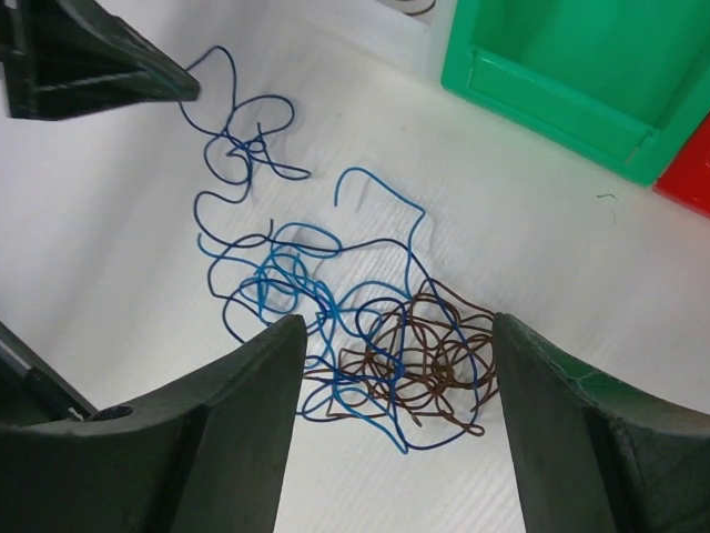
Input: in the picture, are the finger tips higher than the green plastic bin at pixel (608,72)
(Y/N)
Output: N.
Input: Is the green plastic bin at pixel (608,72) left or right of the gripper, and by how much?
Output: 0.116 meters right.
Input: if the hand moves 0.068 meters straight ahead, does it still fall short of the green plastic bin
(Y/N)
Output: Y.
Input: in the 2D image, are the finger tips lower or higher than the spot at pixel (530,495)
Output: Higher.
